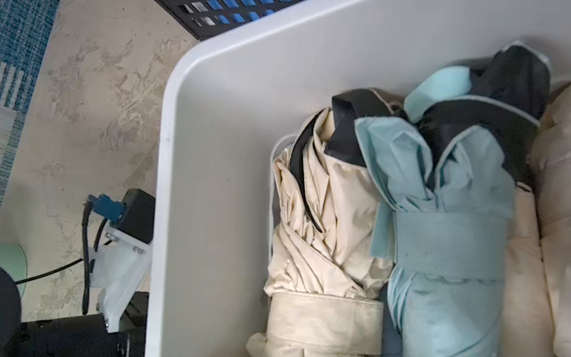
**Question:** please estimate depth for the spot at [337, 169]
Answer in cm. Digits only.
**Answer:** 19.7

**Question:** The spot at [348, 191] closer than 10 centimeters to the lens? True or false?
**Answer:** False

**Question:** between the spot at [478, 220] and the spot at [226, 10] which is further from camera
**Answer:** spot at [226, 10]

